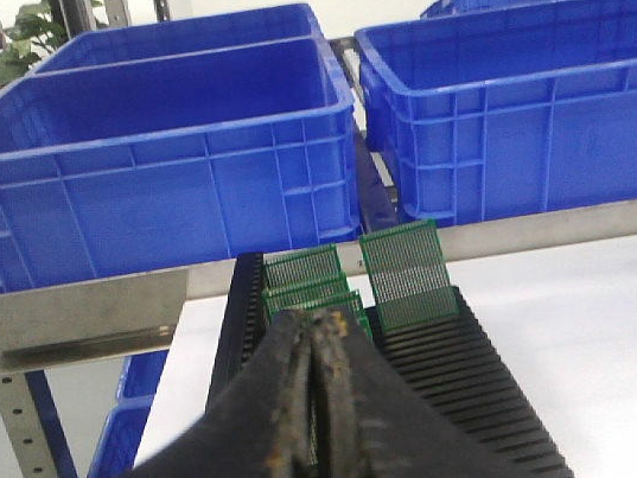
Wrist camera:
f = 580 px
What depth would a depth sensor at the camera report for the green boards @ <411, 275>?
A) 24.8 centimetres
B) 80.8 centimetres
C) 13.8 centimetres
D) 44.8 centimetres
D)
Find out if the surface at <447, 241> is farther than 30 centimetres from the camera
A) Yes
B) No
A)
farther from camera: the surface at <476, 388> than the surface at <445, 26>?
A) No
B) Yes
A)
